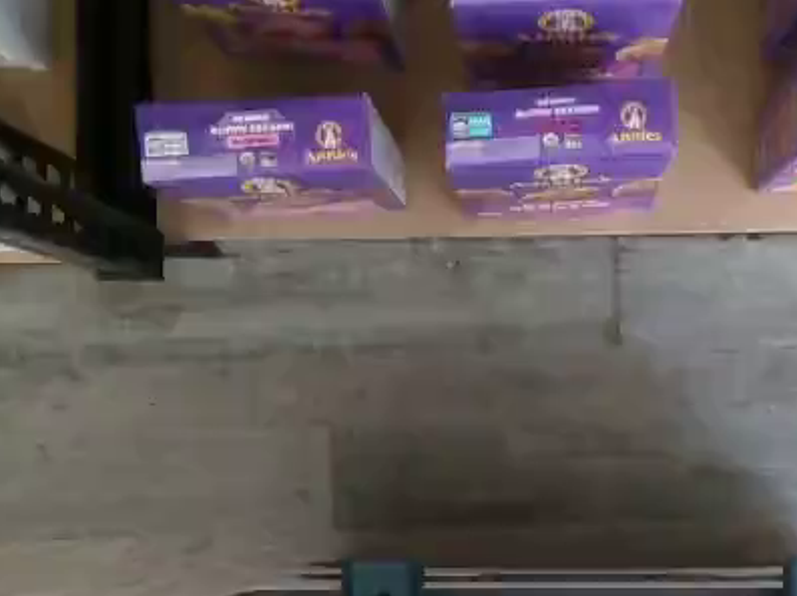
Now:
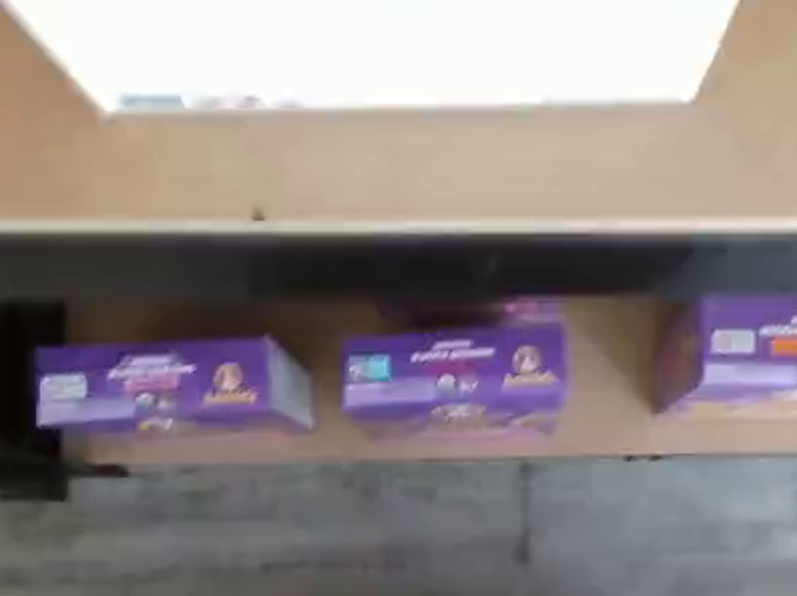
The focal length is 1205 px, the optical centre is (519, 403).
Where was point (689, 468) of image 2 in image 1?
[786, 248]
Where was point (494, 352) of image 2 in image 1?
[599, 109]
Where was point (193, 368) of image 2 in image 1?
[292, 126]
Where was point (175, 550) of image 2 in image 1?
[270, 330]
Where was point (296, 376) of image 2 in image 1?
[389, 145]
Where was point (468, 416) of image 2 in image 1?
[571, 178]
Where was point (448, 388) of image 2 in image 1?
[553, 145]
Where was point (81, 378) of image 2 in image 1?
[181, 135]
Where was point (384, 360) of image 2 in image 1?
[486, 117]
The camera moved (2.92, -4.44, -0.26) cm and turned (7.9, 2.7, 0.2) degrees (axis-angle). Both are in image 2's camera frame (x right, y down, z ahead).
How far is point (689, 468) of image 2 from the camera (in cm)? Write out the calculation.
In image 1: (786, 248)
Lens distortion: small
Without the rotation = (786, 248) rotated by (-7.9, -2.7, -0.2) degrees = (725, 415)
Parallax in y = 415 − 468 = -53 px
Pixels from centre = 415 − 403 = 12 px
Depth = (focal length × move down − pixels from centre × move ahead) ÷ parallax = (1205 × (-4.44) − 12 × (-0.26)) ÷ (-53) = (-5350.2 − (-3.12)) ÷ (-53) = -5347.08 ÷ (-53) = 100.9 cm
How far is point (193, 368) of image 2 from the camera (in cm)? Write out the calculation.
In image 1: (292, 126)
Lens distortion: small
Without the rotation = (292, 126) rotated by (-7.9, -2.7, -0.2) degrees = (237, 296)
Parallax in y = 296 − 368 = -72 px
Pixels from centre = 296 − 403 = -107 px
Depth = (focal length × move down − pixels from centre × move ahead) ÷ parallax = (1205 × (-4.44) − (-107) × (-0.26)) ÷ (-72) = (-5350.2 − 27.82) ÷ (-72) = -5378.02 ÷ (-72) = 74.7 cm
